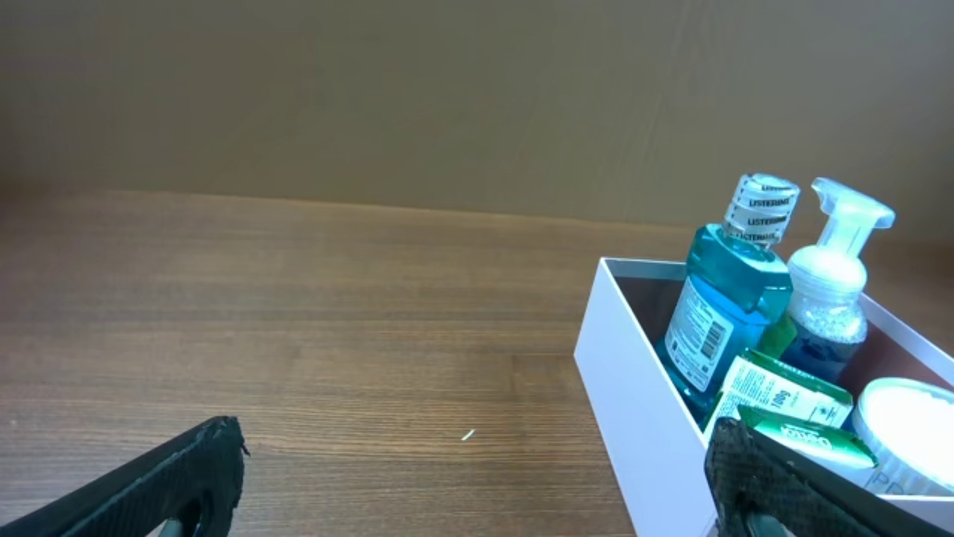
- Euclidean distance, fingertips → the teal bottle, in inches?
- 9.4 inches
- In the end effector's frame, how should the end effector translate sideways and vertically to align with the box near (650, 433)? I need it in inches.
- 3.6 inches to the right and 4.6 inches down
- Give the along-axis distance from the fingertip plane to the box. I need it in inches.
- 4.7 inches
